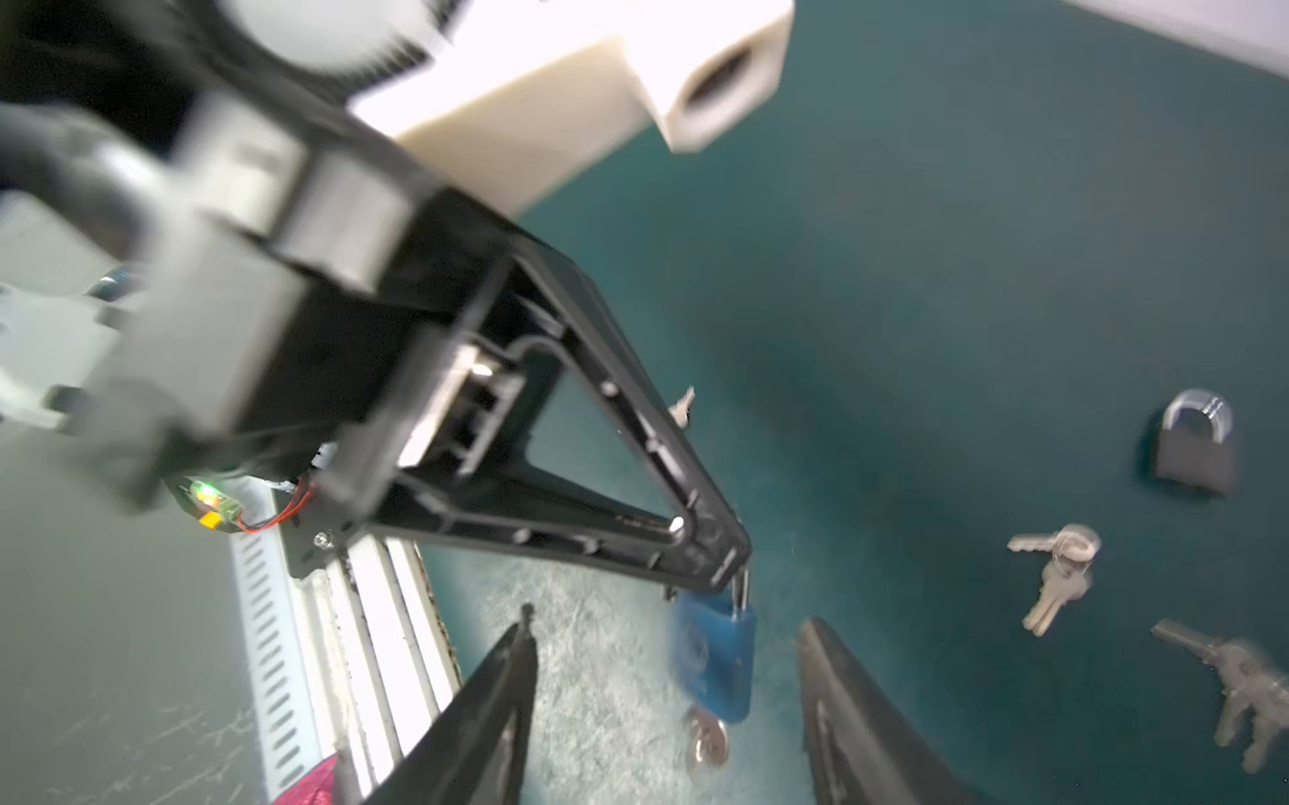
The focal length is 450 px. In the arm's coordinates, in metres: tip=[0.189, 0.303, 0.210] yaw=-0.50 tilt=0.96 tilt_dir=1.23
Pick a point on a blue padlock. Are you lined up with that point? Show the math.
Blue padlock: at (714, 655)
Where the gripper would land, going straight down: (677, 645)
Gap right in the image: about 0.008 m
Gap up in the image: about -0.002 m
Image right, in the arm's axes = (cos(yaw), sin(yaw)) = (cos(-0.50), sin(-0.50)) = (0.878, -0.479)
Image up, in the arm's axes = (-sin(yaw), cos(yaw)) = (0.479, 0.878)
Move = gap right * image right + gap up * image up = 0.008 * (0.878, -0.479) + (-0.002) * (0.479, 0.878) = (0.006, -0.006) m
New position = tip + move = (0.189, 0.303) + (0.006, -0.006) = (0.195, 0.297) m
Distance to move = sqrt(0.006^2 + (-0.006)^2) = 0.008 m
Lined up (within 0.02 m)? 0.008 < 0.02, so yes
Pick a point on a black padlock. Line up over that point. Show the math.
Black padlock: at (1191, 446)
Where the gripper would land, going straight down: (677, 645)
Gap right in the image: about 0.260 m
Gap up in the image: about 0.087 m
Image right, in the arm's axes = (cos(yaw), sin(yaw)) = (cos(-0.50), sin(-0.50)) = (0.878, -0.479)
Image up, in the arm's axes = (-sin(yaw), cos(yaw)) = (0.479, 0.878)
Move = gap right * image right + gap up * image up = 0.260 * (0.878, -0.479) + 0.087 * (0.479, 0.878) = (0.270, -0.048) m
New position = tip + move = (0.189, 0.303) + (0.270, -0.048) = (0.459, 0.255) m
Distance to move = sqrt(0.270^2 + (-0.048)^2) = 0.274 m
Lined up already (within 0.02 m)? 0.274 >= 0.02, so no
